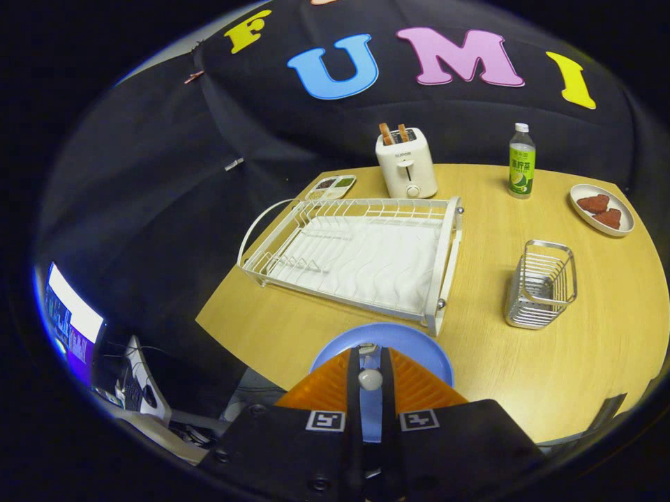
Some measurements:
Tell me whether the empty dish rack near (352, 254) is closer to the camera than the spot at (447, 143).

yes

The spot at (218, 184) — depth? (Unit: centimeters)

The distance between the lens and the spot at (218, 184) is 85.9 cm.

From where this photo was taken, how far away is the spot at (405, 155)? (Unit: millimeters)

The range from the camera to the spot at (405, 155) is 430 mm.

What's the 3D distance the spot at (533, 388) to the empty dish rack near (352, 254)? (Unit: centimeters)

The Euclidean distance from the spot at (533, 388) to the empty dish rack near (352, 254) measures 40.2 cm.

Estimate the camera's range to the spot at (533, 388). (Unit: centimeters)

The spot at (533, 388) has a depth from the camera of 14.2 cm.

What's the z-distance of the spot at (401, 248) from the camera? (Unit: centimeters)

In this image, the depth of the spot at (401, 248) is roughly 40.5 cm.

